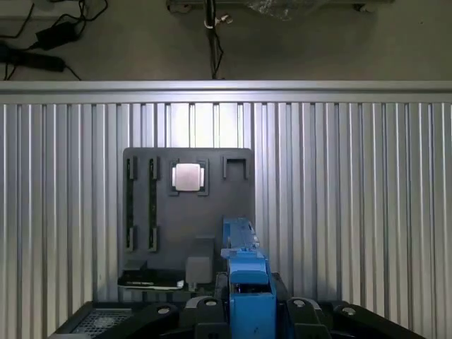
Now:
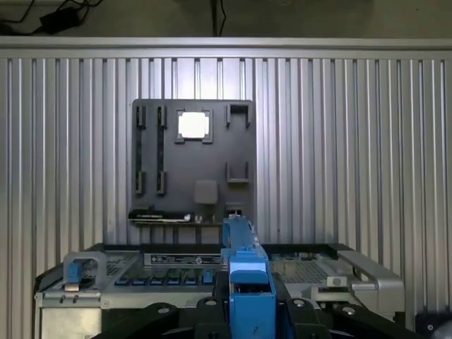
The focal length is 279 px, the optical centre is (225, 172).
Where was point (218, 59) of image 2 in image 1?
[214, 104]
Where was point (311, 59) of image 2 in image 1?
[313, 103]
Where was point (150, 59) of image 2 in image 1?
[141, 104]
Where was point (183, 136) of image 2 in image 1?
[177, 189]
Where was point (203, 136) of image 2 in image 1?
[198, 189]
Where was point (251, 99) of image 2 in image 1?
[249, 147]
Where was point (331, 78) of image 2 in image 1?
[335, 124]
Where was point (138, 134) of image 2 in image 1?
[129, 187]
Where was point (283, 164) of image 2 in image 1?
[283, 216]
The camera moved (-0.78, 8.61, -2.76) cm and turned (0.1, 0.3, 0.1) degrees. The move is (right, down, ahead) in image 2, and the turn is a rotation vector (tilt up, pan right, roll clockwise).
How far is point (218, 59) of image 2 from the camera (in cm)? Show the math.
In image 1: (214, 104)
Lens distortion: small
Without the rotation = (214, 104) rotated by (-0.1, -0.3, -0.1) degrees = (212, 105)
Disparity in y = 105 - 59 = 46 px
Pixels from centre = 105 - 172 = -67 px
Depth = (focal length * move down - pixels from centre * move ahead) / disparity = (279 * 8.61 - (-67) * (-2.76)) / 46 = (2402.19 - 184.92) / 46 = 2217.27 / 46 = 48.2 cm
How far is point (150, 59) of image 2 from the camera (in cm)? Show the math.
In image 1: (141, 104)
Lens distortion: small
Without the rotation = (141, 104) rotated by (-0.1, -0.3, -0.1) degrees = (139, 105)
Disparity in y = 105 - 59 = 46 px
Pixels from centre = 105 - 172 = -67 px
Depth = (focal length * move down - pixels from centre * move ahead) / disparity = (279 * 8.61 - (-67) * (-2.76)) / 46 = (2402.19 - 184.92) / 46 = 2217.27 / 46 = 48.2 cm
